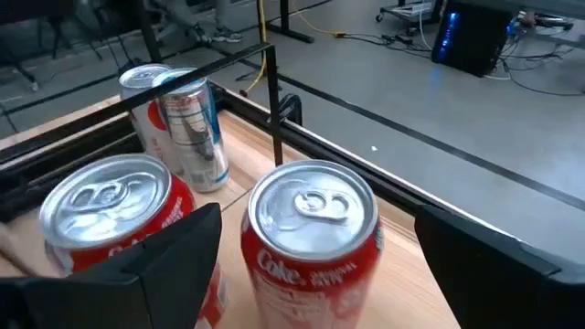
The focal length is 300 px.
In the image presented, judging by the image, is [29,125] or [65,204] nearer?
[65,204]

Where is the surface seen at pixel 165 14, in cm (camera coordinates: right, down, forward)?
(-121.6, -137.4, 268.7)

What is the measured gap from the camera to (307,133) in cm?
40.8

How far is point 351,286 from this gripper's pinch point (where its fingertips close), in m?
0.039

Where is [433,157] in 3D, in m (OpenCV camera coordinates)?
(0.752, -0.038, 1.648)

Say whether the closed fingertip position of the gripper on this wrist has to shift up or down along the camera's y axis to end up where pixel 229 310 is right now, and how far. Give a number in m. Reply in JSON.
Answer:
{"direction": "down", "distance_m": 0.086}

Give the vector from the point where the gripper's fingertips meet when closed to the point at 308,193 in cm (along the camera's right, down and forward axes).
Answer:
(-0.6, -0.6, 2.4)

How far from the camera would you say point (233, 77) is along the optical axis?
7.694ft

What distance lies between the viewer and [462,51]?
7.723 ft

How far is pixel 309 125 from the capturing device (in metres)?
1.863

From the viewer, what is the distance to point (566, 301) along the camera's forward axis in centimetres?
5.4

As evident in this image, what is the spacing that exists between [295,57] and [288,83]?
18.83 inches

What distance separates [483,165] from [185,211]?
180.3 centimetres

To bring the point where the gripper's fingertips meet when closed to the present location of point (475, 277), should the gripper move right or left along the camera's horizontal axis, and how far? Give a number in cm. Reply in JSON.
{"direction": "right", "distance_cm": 3.5}

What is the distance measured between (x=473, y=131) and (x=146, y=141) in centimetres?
195.4

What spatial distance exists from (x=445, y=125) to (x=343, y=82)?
2.649 ft

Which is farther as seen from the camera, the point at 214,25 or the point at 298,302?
the point at 214,25

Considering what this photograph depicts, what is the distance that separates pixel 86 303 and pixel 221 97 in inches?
18.34

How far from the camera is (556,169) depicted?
1589 mm

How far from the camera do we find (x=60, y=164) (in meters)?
0.377

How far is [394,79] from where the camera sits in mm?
2312

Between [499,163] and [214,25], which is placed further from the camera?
[214,25]

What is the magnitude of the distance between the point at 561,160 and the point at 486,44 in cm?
105.4

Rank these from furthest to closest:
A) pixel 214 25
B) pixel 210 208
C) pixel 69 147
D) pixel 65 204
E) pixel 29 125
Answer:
pixel 214 25
pixel 29 125
pixel 69 147
pixel 65 204
pixel 210 208

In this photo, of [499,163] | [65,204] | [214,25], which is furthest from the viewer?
[214,25]

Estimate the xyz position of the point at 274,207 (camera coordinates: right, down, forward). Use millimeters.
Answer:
(-11, 19, 129)

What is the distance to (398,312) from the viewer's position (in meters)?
0.212
